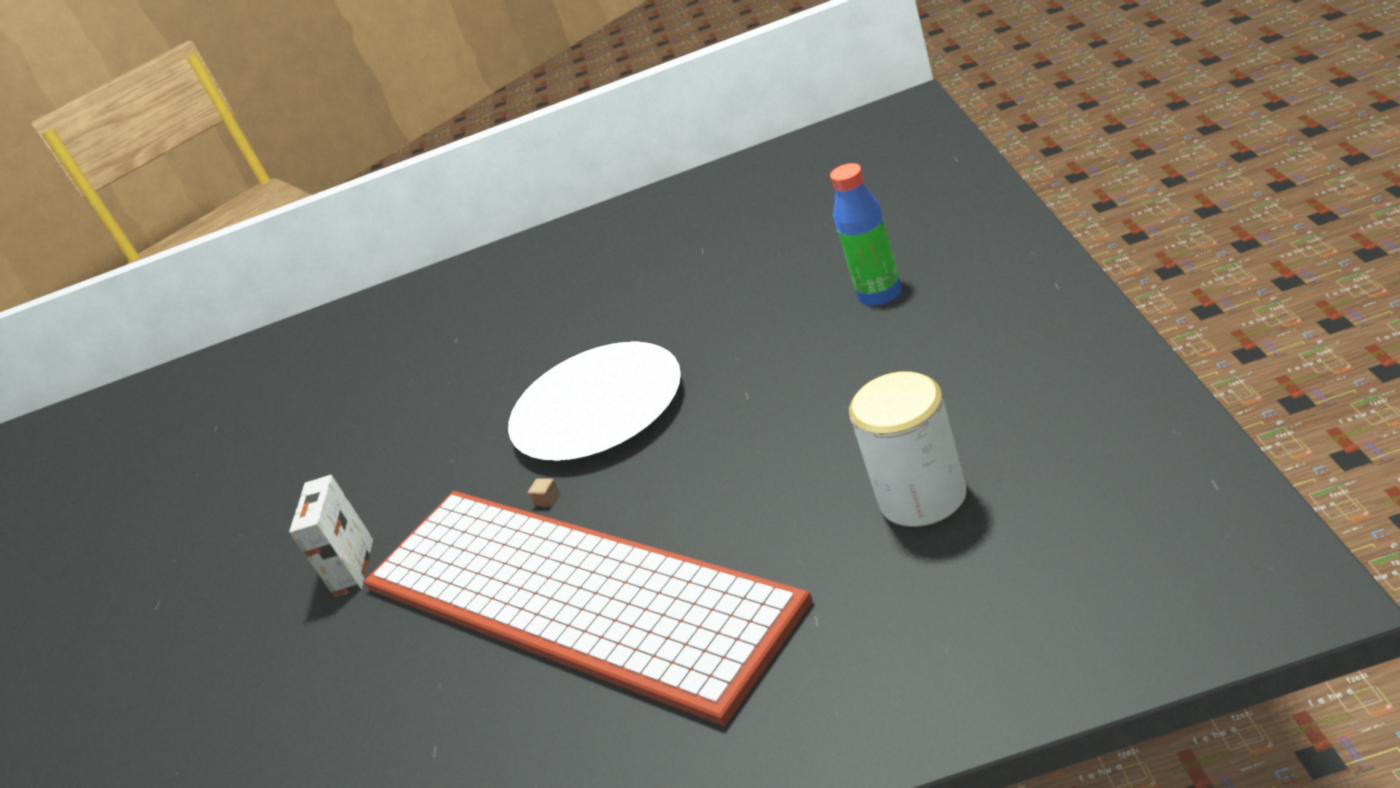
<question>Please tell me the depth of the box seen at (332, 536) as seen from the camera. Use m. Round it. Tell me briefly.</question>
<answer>Looks like 1.2 metres.</answer>
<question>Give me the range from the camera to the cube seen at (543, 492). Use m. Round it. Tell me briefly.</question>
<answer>1.2 metres from the camera.</answer>
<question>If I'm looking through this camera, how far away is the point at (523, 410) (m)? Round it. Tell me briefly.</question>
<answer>About 1.3 metres.</answer>
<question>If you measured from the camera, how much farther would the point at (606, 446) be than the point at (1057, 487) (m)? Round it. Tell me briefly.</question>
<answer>Approximately 0.2 metres.</answer>
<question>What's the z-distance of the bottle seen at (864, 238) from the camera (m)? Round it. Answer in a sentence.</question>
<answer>I'd estimate 1.2 metres.</answer>
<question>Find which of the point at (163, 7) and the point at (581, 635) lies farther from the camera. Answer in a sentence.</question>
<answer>The point at (163, 7), it's more distant.</answer>
